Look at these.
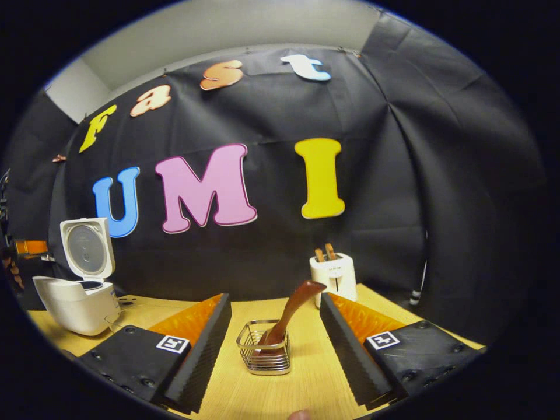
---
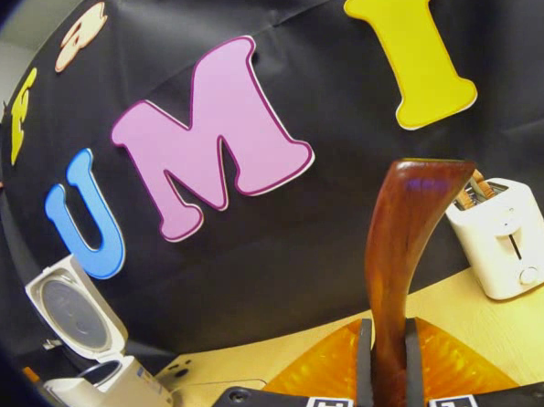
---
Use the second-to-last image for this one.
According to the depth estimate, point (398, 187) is 58.4 centimetres from the camera.
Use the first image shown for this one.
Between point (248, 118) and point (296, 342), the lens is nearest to point (296, 342).
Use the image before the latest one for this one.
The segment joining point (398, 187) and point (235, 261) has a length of 65.9 centimetres.
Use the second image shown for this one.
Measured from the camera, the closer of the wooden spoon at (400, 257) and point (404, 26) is the wooden spoon at (400, 257).
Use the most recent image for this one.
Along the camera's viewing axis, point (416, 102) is 39.3 centimetres out.
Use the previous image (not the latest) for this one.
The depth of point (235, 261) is 60.4 centimetres.
